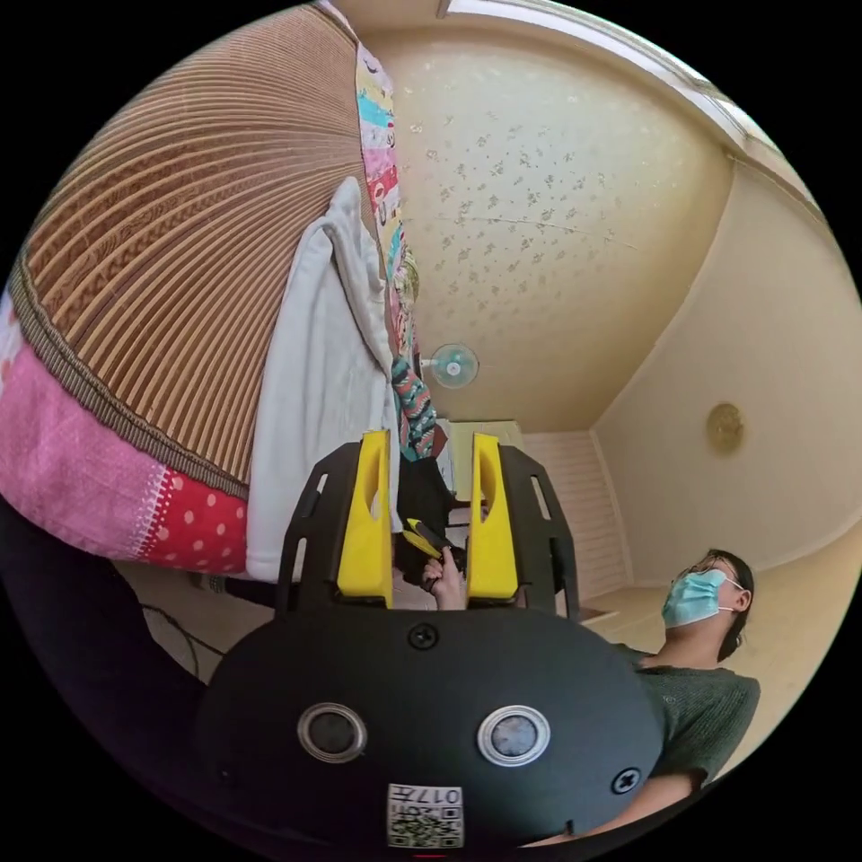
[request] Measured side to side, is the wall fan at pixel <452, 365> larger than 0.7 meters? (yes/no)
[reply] No.
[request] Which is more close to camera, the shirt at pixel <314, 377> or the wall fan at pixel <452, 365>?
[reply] shirt
